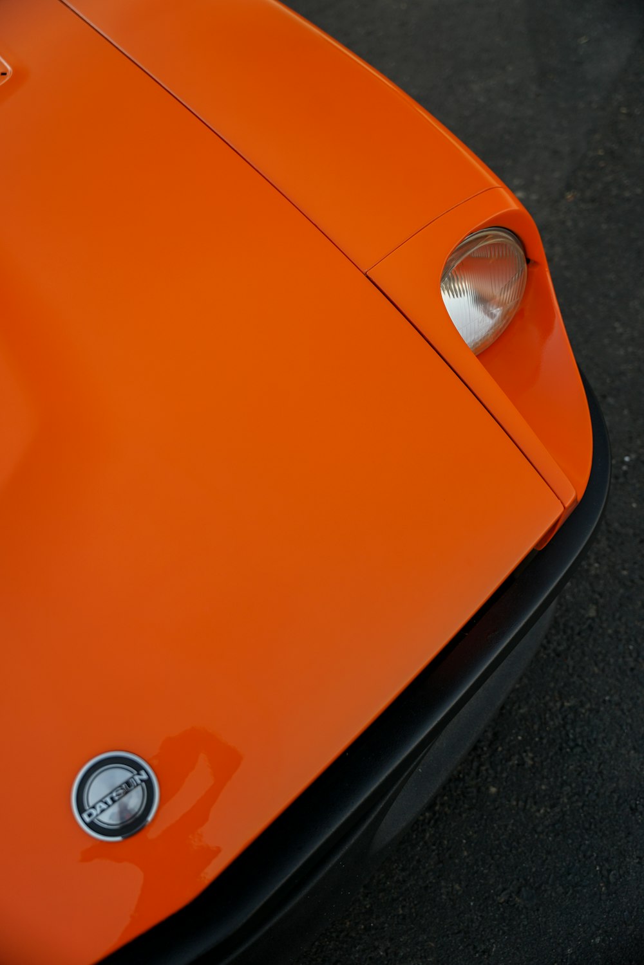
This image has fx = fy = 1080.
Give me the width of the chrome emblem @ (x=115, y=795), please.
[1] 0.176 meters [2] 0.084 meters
2
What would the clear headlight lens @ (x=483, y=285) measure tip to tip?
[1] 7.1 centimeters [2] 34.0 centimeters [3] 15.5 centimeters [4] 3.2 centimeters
3
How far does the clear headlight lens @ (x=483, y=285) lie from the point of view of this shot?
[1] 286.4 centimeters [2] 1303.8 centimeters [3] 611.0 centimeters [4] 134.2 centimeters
4
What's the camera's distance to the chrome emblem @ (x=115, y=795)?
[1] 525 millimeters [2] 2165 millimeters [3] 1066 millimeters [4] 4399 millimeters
3
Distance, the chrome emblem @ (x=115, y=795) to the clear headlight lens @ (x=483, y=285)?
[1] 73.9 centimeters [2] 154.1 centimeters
1
